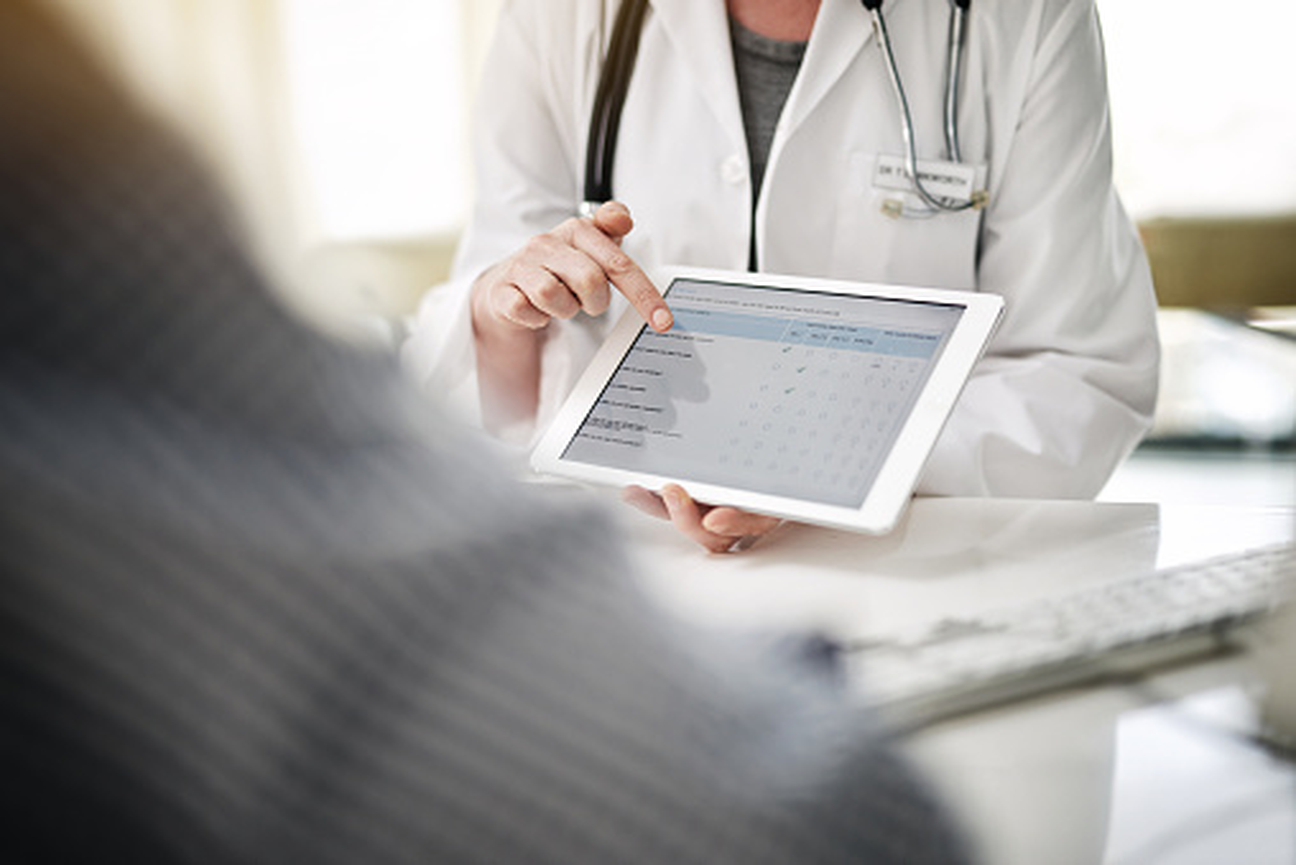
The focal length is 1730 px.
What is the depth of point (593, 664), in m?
0.63
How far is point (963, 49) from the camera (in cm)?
124.9
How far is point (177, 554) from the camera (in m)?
0.58
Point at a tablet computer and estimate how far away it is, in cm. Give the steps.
Pixel: (776, 396)
Opposite edges: (547, 432), (970, 371)
Size in pixels = √((970 − 547)² + (432 − 371)²) = 427 px
Real size ≈ 24.7 cm
Depth = focal length × real size ÷ size in pixels = 1730 × 24.7 ÷ 427 = 100.1 cm
